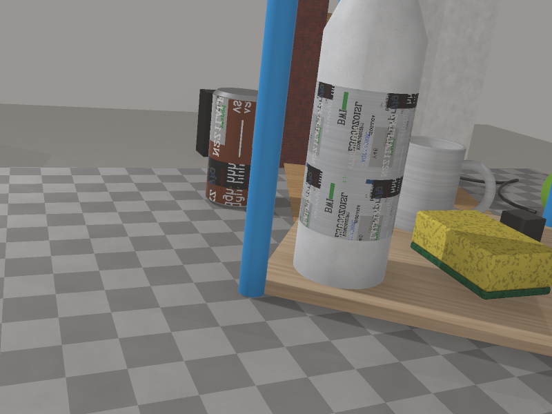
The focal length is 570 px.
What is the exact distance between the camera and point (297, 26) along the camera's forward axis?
234.9 centimetres

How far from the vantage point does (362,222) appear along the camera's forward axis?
417 mm

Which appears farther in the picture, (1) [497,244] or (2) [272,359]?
(1) [497,244]

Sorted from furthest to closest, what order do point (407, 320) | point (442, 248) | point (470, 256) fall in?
1. point (442, 248)
2. point (470, 256)
3. point (407, 320)

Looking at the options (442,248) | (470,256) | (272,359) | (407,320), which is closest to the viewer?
(272,359)

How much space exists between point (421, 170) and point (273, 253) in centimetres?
18.1

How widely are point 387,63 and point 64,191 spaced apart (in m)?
0.38

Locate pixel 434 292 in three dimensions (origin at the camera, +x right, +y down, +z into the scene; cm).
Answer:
(12.5, 6.7, 44.6)

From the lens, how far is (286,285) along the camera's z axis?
1.405 ft

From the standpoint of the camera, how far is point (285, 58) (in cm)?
36.8

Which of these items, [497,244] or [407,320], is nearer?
[407,320]

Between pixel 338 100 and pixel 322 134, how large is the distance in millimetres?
28

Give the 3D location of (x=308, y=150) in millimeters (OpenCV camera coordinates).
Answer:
(25, -44, 434)

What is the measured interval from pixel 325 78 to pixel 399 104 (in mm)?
56

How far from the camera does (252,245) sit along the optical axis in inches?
16.02

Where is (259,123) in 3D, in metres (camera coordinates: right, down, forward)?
(-0.011, -0.056, 0.382)

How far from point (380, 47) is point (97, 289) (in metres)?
0.26

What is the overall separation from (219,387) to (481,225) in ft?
0.97

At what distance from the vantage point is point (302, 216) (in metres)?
0.44

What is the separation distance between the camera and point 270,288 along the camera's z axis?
0.42m

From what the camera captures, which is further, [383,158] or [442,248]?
[442,248]

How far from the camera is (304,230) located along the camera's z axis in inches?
17.36

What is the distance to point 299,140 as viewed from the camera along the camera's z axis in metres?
2.53
